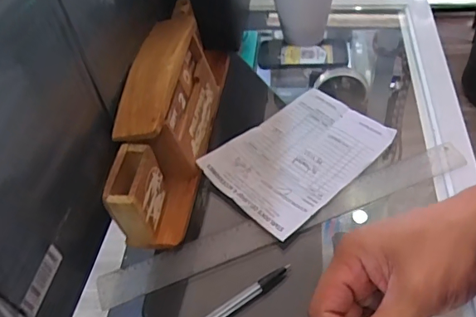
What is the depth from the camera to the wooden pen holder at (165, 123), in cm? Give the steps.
Edges: (189, 1), (131, 246)
Physical size parallel to the image plane ≈ 21.3 cm
Apparent size = √((189 − 131)² + (246 − 1)²) = 252 px
Focal length ≈ 460 px
Distance from the camera = focal length × physical size / apparent size = 460 × 21.3 / 252 = 38.9 cm
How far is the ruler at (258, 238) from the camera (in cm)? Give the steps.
Edges: (98, 294), (458, 150)
Physical size parallel to the image plane ≈ 31.2 cm
Apparent size = √((458 − 98)² + (294 − 150)²) = 388 px
Distance from the camera = focal length × physical size / apparent size = 460 × 31.2 / 388 = 37.0 cm
